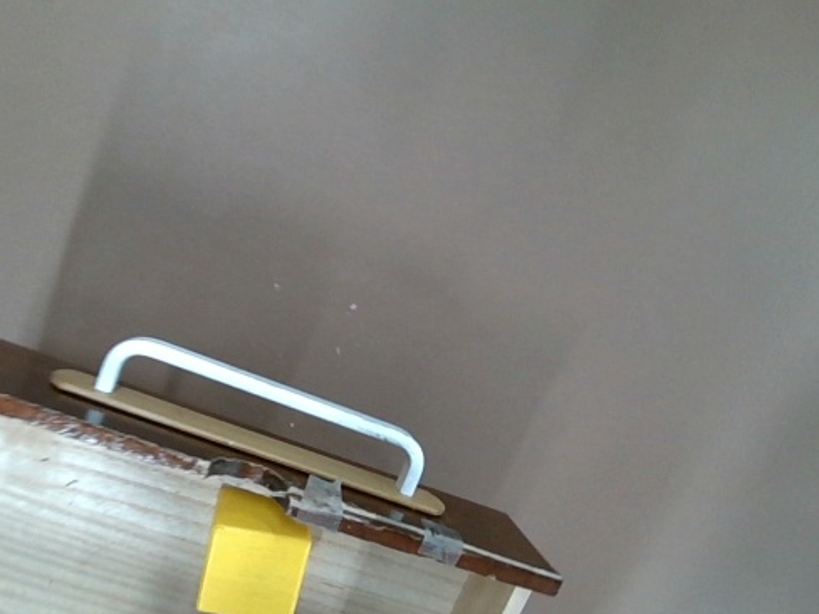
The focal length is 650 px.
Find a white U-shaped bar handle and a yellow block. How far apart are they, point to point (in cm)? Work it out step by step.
White U-shaped bar handle: pixel (136, 348), depth ≈ 30.2 cm
Yellow block: pixel (259, 549), depth ≈ 31.6 cm
Offset across the image ≈ 11.2 cm
Depth offset = 31.6 - 30.2 = 1.4 cm
Distance = √(offset across the image² + depth offset²) = √(11.2² + 1.4²) = 11.3 cm
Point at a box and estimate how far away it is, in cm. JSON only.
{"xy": [24, 512], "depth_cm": 34.6}
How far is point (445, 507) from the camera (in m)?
0.358
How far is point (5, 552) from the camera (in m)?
0.350
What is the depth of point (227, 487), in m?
0.349
